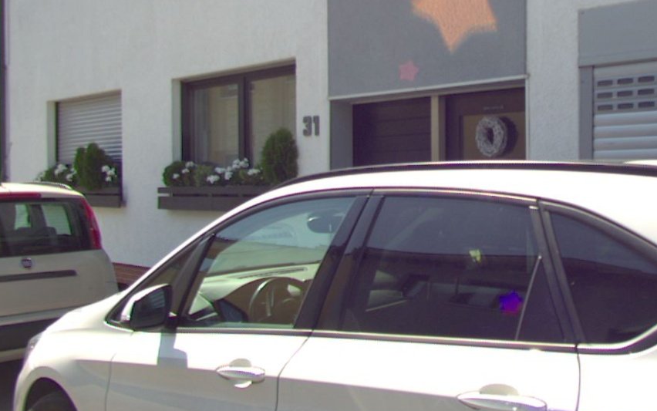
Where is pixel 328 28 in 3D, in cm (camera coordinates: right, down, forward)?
(3, -146, 657)

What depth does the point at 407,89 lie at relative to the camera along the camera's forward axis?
5.93 meters

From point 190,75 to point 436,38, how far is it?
351 cm

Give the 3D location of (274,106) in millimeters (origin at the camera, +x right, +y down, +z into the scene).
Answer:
(-519, -1009, 8148)

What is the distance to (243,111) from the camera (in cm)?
852

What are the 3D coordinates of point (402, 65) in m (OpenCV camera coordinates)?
(0.59, -1.06, 5.91)

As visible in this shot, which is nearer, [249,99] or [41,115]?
[249,99]

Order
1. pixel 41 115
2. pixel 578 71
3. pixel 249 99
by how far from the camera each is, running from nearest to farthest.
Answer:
pixel 578 71
pixel 249 99
pixel 41 115

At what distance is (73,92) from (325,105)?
5.03 meters

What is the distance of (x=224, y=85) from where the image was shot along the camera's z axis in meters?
8.47

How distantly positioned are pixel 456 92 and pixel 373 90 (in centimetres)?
71

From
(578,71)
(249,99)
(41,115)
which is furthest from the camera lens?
(41,115)

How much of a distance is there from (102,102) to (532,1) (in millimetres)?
6672

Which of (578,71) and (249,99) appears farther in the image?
(249,99)

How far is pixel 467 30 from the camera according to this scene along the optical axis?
17.7 feet

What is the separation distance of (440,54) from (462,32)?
0.84ft

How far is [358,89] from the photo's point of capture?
6.33 meters

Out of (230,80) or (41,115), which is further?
(41,115)

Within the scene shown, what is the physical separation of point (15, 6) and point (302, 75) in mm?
6238

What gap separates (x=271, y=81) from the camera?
819 cm

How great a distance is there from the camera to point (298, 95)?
22.8 feet

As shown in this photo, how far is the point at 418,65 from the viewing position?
5791mm

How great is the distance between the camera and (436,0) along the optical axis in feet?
18.6
